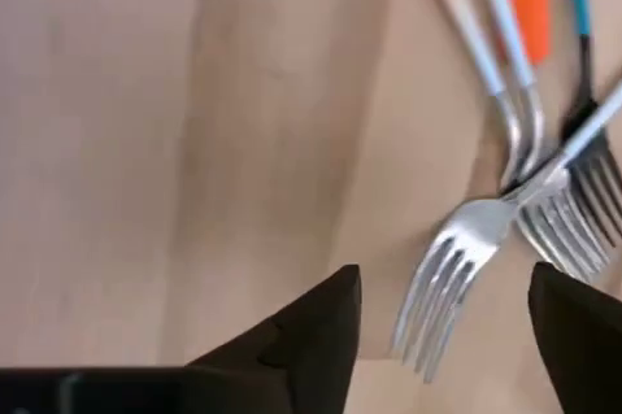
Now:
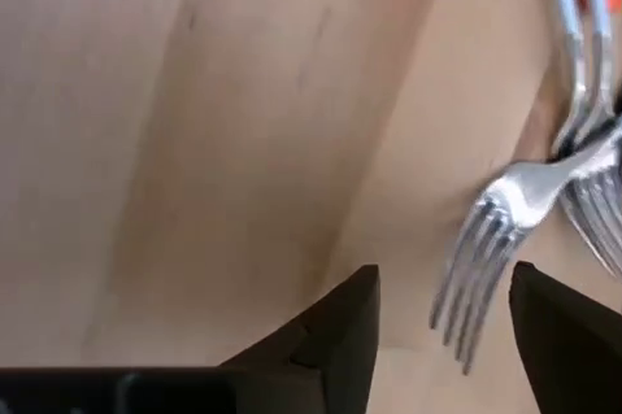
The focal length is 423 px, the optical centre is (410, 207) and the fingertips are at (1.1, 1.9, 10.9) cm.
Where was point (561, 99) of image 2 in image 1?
[502, 142]
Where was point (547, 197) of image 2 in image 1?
[497, 228]
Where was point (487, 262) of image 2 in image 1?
[452, 285]
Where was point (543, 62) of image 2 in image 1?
[481, 113]
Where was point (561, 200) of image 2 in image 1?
[518, 223]
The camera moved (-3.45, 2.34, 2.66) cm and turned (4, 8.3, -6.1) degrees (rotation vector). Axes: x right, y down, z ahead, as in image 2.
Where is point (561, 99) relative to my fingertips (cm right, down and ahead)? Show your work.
In image 1: (502, 142)
Lens distortion: small
With the camera's turn undone = (502, 142) rotated by (-4, -8.3, 6.1) degrees = (444, 180)
Shift in x = 444 - 561 = -117 px
Pixels from centre = 444 - 410 = 34 px
Depth = (focal length * move right - pixels from centre * move ahead) / shift = (423 * (-3.45) - 34 * 2.66) / (-117) = (-1459.35 - 90.44) / (-117) = -1549.79 / (-117) = 13.2 cm
Right of the camera = (x - centre x) * depth / focal length = (561 - 410) * 13.2 / 423 = 4.7 cm
Down from the camera = (y - centre y) * depth / focal length = (99 - 207) * 13.2 / 423 = -3.4 cm
From the fingertips = (right, down, depth) - fingertips = (4.7, -3.4, 13.2) - (1.1, 1.9, 10.9) = (3.6, -5.3, 2.3) cm
Between the fingers? no
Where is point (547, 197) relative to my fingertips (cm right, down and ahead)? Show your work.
In image 1: (497, 228)
Lens distortion: small
With the camera's turn undone = (497, 228) rotated by (-4, -8.3, 6.1) degrees = (431, 263)
Shift in x = 431 - 547 = -116 px
Pixels from centre = 431 - 410 = 21 px
Depth = (focal length * move right - pixels from centre * move ahead) / shift = (423 * (-3.45) - 21 * 2.66) / (-116) = (-1459.35 - 55.86) / (-116) = -1515.21 / (-116) = 13.1 cm
Right of the camera = (x - centre x) * depth / focal length = (547 - 410) * 13.1 / 423 = 4.2 cm
Down from the camera = (y - centre y) * depth / focal length = (197 - 207) * 13.1 / 423 = -0.3 cm
From the fingertips = (right, down, depth) - fingertips = (4.2, -0.3, 13.1) - (1.1, 1.9, 10.9) = (3.1, -2.2, 2.2) cm
Between the fingers? no
